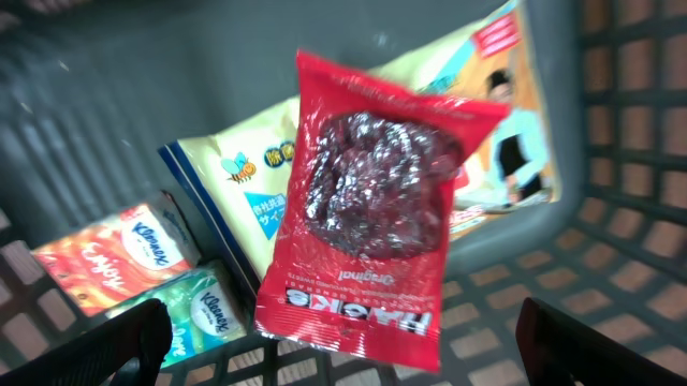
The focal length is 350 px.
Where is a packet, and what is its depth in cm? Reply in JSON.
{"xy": [349, 296], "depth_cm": 19.8}
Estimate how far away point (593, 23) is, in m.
0.200
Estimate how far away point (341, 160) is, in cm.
18.1
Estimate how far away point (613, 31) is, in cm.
19.0
